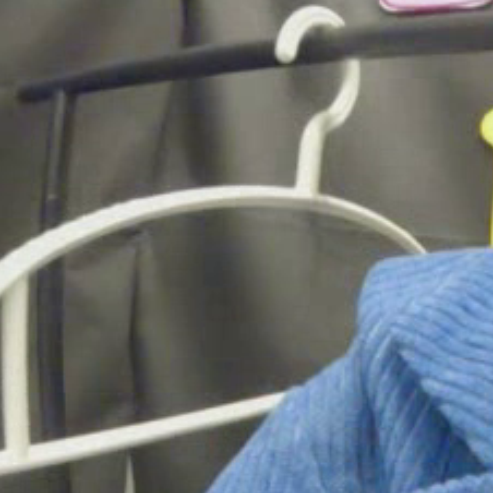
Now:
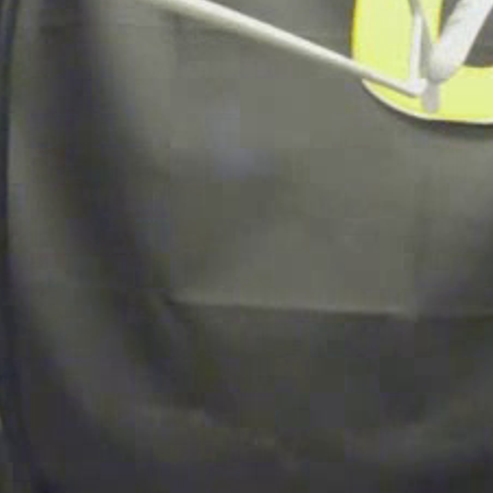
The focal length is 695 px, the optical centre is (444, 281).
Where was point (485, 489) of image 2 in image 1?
out of view
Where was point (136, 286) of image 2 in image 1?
hidden
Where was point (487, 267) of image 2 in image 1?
out of view
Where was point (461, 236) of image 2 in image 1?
out of view
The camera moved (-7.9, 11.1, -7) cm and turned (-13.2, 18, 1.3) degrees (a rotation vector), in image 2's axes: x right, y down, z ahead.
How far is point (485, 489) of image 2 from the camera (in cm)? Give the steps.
In image 1: out of view, so can't triangulate
Estimated depth ≈ 90.6 cm
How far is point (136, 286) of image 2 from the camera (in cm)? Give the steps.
In image 1: hidden, so can't triangulate
Estimated depth ≈ 85.4 cm
